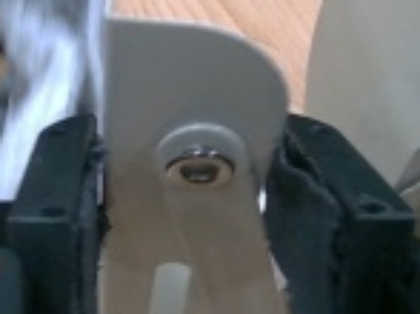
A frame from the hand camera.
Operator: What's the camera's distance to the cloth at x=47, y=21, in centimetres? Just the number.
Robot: 18.8
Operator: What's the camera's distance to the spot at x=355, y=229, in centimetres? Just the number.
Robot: 7.2
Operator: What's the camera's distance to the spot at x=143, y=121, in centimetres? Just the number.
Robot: 8.4
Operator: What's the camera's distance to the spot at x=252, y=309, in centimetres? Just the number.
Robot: 10.0
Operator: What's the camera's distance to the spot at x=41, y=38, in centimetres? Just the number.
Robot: 18.6
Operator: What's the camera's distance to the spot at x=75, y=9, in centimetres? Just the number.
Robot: 19.1
